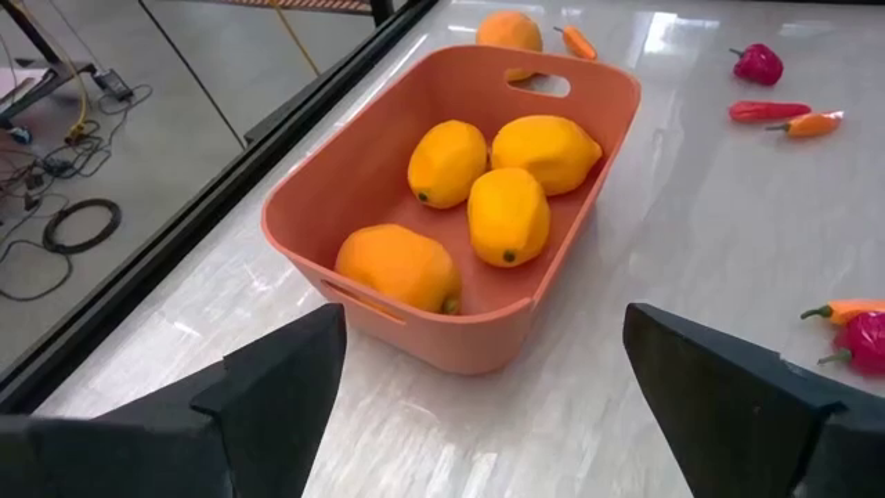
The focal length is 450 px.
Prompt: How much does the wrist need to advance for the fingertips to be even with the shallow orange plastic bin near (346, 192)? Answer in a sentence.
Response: Only counting the approach direction, the shallow orange plastic bin is forward of the fingertip plane by 6.8 inches.

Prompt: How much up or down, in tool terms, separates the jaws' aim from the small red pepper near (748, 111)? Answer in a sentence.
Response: For the arm to point straight at the small red pepper near (748, 111), its up/down shift in the gripper's own frame is 1.6 inches up.

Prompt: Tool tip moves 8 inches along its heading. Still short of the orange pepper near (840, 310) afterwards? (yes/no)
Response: No

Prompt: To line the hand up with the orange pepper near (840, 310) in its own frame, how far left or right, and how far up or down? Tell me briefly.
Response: It's 7.4 inches right and 1.9 inches down.

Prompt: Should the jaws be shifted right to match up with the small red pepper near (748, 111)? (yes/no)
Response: Yes

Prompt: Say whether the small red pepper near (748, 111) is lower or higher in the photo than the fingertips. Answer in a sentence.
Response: The small red pepper near (748, 111) is higher in the photo.

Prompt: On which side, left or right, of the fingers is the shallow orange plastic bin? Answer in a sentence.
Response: Aligning the TCP with the shallow orange plastic bin requires a shift to the left.

